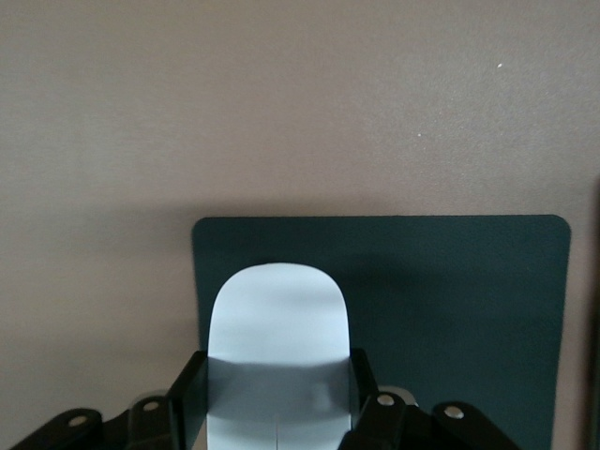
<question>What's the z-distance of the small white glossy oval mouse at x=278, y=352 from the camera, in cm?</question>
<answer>about 14.6 cm</answer>
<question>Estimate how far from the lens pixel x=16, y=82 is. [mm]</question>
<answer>about 209 mm</answer>
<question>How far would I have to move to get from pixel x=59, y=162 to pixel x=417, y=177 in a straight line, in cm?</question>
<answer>about 20.7 cm</answer>
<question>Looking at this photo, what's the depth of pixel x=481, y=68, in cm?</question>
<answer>about 17.7 cm</answer>
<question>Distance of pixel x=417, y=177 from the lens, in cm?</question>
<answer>about 19.0 cm</answer>
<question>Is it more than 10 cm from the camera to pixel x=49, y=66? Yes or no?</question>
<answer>yes</answer>
